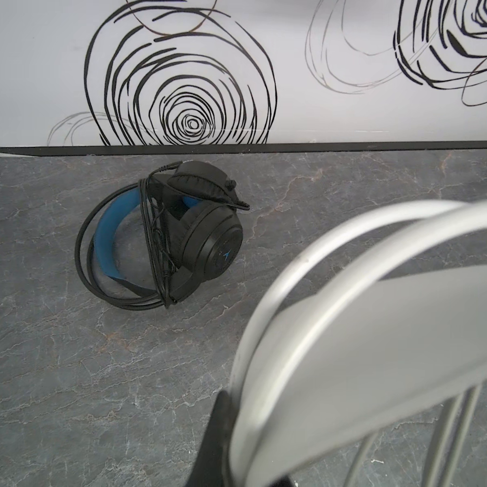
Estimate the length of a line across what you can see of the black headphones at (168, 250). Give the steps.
Real size ≈ 17.5 cm
Edges: (130, 184), (193, 291)
Size in the image = sqrt((193 - 130)^2 + (291 - 184)^2) = 124 px
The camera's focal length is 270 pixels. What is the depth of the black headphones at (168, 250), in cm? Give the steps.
Depth = focal length * real size / size in the image = 270 * 17.5 / 124 = 38.1 cm
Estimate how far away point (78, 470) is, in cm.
28.7
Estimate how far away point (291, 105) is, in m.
0.490
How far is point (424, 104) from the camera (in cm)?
51.6
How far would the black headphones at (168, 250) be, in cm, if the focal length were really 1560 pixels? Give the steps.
Depth = focal length * real size / size in the image = 1560 * 17.5 / 124 = 220.2 cm
